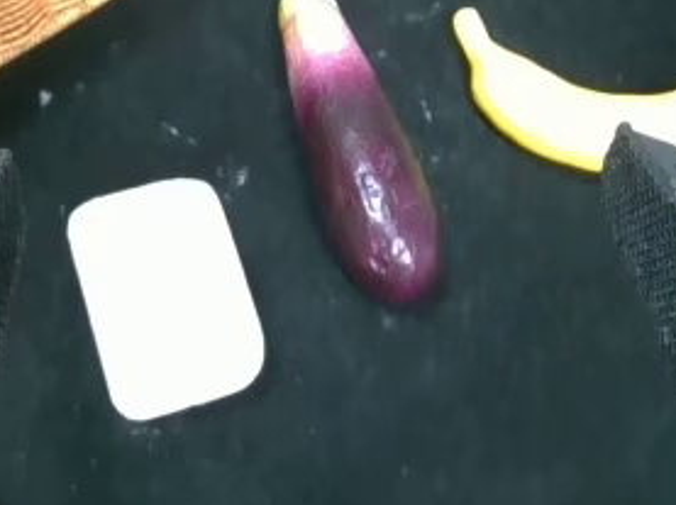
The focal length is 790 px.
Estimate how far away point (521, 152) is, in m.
0.381
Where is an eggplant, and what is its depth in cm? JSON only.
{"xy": [364, 174], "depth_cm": 31.8}
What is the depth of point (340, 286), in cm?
33.4
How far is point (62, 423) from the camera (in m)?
0.288
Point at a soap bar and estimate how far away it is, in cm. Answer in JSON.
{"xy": [167, 298], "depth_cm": 29.3}
